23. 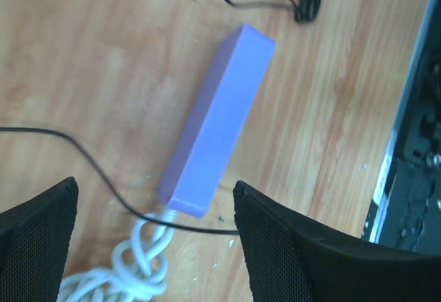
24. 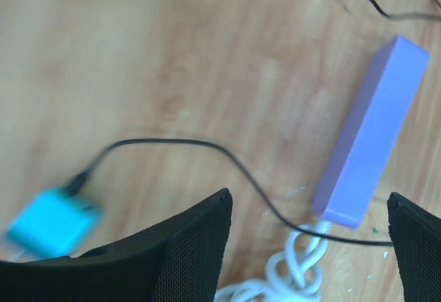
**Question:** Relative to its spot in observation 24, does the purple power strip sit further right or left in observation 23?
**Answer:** Left.

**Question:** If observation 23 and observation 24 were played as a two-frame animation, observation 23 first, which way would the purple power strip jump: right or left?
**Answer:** Right.

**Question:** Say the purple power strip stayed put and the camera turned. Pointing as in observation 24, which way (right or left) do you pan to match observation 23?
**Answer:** Right.

